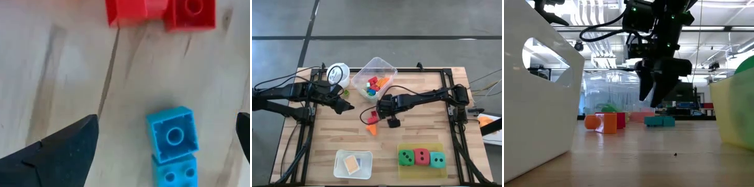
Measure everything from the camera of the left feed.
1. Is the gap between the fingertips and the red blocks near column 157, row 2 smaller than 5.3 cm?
no
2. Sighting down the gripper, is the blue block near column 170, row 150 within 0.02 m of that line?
no
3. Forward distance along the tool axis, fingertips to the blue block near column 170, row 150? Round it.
About 0.03 m.
